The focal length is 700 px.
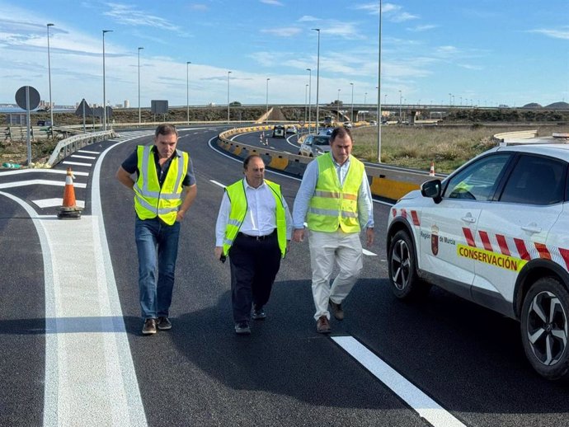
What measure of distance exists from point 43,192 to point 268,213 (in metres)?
12.4

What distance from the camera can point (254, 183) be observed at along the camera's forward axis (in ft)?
19.8

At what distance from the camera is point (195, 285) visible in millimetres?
7801

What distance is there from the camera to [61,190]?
1750 cm

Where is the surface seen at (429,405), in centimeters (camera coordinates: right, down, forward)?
(91, 121, 438)

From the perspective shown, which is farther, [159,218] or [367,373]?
[159,218]

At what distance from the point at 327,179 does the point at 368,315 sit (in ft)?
4.69

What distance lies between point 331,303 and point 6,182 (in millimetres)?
14933

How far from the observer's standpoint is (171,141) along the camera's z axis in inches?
238

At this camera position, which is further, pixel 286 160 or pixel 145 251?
pixel 286 160

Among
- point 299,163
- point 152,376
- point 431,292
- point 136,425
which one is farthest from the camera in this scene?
point 299,163

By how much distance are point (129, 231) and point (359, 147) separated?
130 feet

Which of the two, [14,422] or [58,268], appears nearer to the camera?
[14,422]

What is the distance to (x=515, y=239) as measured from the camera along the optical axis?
16.5 feet

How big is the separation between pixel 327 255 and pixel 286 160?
73.3ft

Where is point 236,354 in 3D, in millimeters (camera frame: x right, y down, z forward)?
(-374, 1091, 5414)

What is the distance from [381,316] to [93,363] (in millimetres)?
2737

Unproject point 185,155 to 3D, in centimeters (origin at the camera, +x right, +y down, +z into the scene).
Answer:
(-88, -52, 620)

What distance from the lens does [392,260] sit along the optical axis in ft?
24.3

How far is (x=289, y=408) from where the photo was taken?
4336 millimetres

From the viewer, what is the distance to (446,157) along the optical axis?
39.0 m

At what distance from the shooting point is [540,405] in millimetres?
4402

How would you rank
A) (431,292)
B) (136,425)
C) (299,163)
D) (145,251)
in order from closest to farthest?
(136,425) → (145,251) → (431,292) → (299,163)
